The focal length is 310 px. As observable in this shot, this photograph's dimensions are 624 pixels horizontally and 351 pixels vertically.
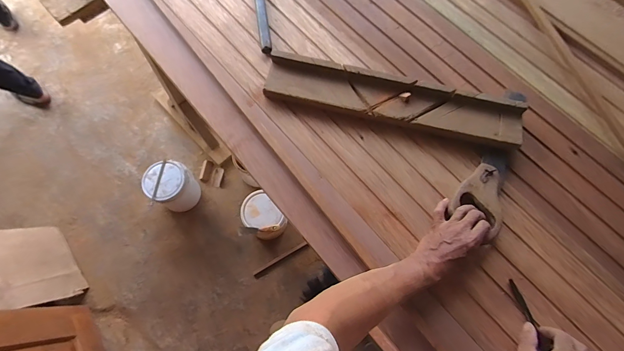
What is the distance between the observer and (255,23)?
2.432 feet

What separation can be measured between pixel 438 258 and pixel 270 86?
0.457 meters

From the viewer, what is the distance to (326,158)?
633 mm

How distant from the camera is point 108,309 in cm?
131.7

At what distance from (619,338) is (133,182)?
5.545 feet

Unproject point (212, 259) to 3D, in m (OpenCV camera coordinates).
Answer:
(-0.443, 0.371, 1.396)

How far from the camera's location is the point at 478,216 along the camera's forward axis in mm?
549

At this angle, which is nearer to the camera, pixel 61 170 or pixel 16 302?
pixel 16 302

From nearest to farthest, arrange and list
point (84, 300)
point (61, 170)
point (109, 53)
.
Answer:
point (84, 300) < point (61, 170) < point (109, 53)

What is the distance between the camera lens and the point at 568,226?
0.593 meters

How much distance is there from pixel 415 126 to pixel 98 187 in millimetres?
1497

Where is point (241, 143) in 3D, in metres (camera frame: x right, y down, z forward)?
(-0.143, -0.064, 0.636)

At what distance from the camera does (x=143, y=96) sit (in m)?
1.650

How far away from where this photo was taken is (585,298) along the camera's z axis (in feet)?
1.805

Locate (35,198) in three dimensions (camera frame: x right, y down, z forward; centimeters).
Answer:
(-128.1, 10.5, 145.9)

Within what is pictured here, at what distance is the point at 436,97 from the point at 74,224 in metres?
1.582

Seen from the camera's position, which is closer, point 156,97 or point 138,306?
point 138,306

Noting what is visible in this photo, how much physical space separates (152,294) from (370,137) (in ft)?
4.007

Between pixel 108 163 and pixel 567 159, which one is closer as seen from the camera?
pixel 567 159

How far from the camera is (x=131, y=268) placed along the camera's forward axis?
138.5cm

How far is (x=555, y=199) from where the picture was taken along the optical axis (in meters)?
0.608

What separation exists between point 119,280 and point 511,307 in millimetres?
1451

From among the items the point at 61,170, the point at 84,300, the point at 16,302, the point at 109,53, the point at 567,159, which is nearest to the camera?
the point at 567,159
